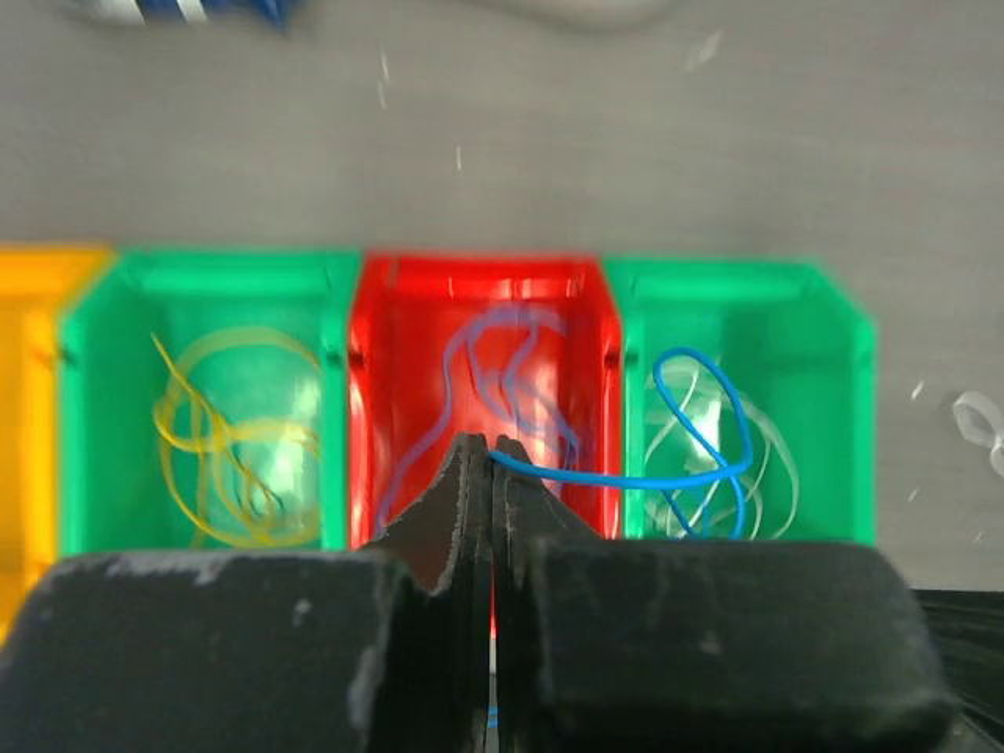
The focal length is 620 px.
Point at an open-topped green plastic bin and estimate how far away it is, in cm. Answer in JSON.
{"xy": [236, 432], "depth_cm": 33.2}
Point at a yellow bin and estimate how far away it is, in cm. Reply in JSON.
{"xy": [43, 278], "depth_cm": 27.9}
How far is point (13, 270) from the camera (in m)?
0.282
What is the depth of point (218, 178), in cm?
33.6
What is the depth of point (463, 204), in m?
0.347
